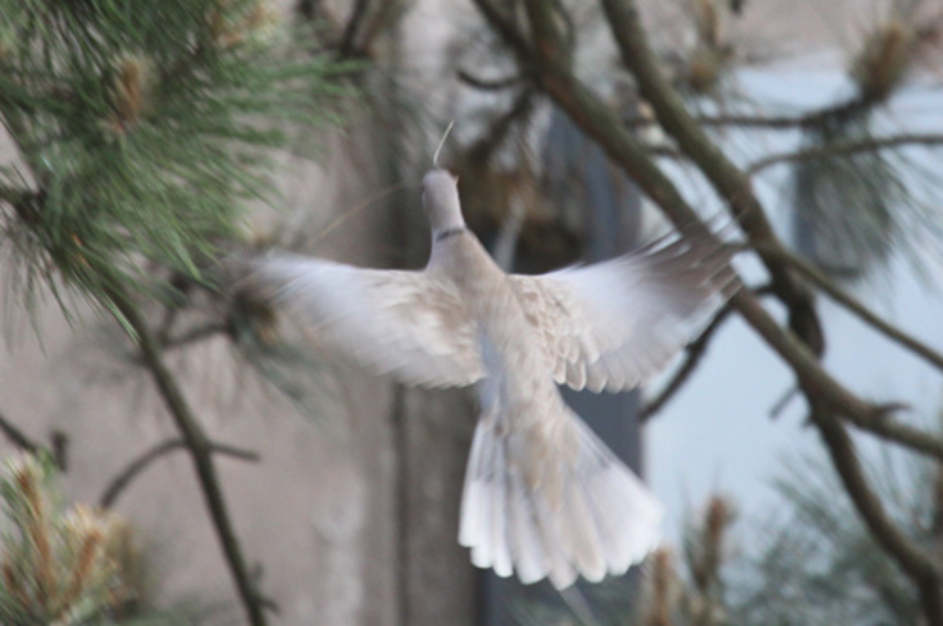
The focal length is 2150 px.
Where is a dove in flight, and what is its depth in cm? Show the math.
Position in the image: (521, 372)
Edge pixels: (276, 255), (661, 508)
Size in pixels = sqrt((661 - 276)**2 + (508 - 255)**2) = 461 px
True size ~ 38.0 cm
Distance from the camera = focal length * true size / size in pixels = 2150 * 38.0 / 461 = 177.2 cm
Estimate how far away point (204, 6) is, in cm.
184.9
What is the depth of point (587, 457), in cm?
192.0
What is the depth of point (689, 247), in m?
1.777
